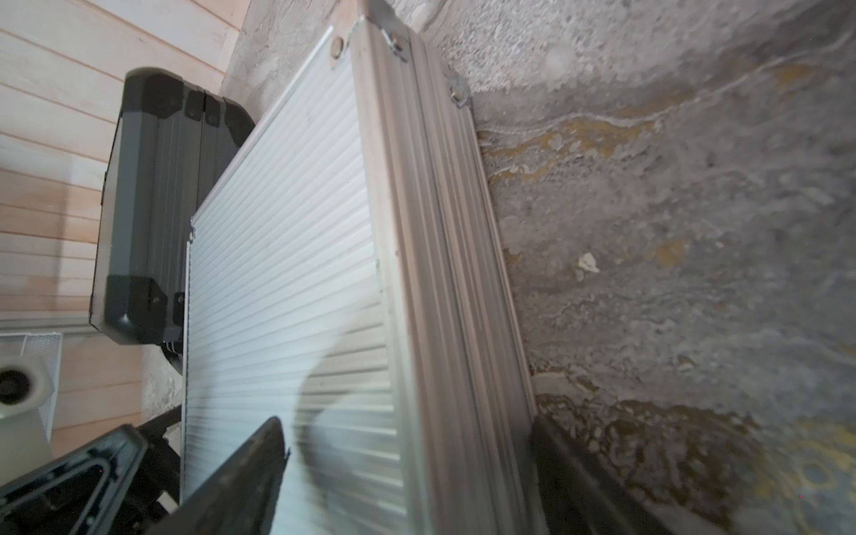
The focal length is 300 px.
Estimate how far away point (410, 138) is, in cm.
8.8
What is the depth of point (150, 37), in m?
0.391
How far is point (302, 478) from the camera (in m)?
0.100
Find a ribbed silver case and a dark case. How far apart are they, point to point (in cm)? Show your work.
Ribbed silver case: pixel (352, 322), depth: about 8.7 cm
Dark case: pixel (183, 130), depth: about 25.6 cm
Difference in the image plane: about 21.6 cm
Depth difference = 25.6 - 8.7 = 16.9 cm
Total distance = sqrt(difference in the image plane^2 + depth difference^2) = sqrt(21.6^2 + 16.9^2) = 27.4 cm
